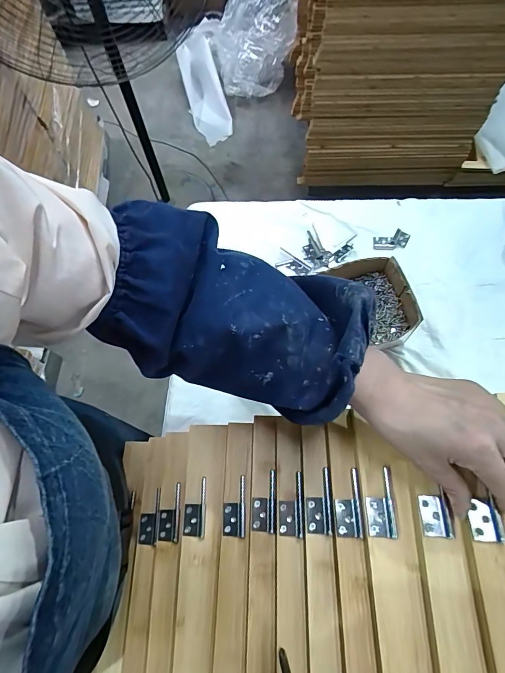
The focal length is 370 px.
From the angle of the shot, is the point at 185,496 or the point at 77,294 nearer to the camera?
the point at 77,294

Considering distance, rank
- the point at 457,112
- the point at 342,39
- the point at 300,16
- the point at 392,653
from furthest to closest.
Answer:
the point at 300,16 → the point at 457,112 → the point at 342,39 → the point at 392,653

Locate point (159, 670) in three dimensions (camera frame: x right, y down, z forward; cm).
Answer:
(-8.8, 31.6, 35.2)

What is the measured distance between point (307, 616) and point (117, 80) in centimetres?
142.5

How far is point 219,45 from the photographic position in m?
2.057

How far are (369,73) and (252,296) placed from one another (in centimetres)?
123.6

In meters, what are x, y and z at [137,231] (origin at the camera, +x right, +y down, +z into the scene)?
(-0.085, -0.078, 0.275)

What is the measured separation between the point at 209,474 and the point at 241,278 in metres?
0.226

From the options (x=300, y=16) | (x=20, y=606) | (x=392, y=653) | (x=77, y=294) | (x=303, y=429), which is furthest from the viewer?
(x=300, y=16)

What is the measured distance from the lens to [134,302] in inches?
10.65

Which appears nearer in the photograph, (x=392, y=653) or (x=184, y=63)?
(x=392, y=653)

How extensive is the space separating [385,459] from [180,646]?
0.261 metres

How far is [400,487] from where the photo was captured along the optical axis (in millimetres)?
325

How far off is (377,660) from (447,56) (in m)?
1.450

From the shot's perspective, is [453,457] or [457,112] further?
[457,112]

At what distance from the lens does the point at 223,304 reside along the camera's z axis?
29.1cm

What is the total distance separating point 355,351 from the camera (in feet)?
0.843

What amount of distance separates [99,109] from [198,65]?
2.066 ft

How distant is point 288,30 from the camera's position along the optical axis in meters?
1.802

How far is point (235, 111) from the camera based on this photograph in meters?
2.134

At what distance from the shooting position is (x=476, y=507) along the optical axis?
0.972ft

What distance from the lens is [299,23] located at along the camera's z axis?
1744 millimetres

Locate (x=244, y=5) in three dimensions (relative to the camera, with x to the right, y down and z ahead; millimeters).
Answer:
(-45, -1768, 1988)
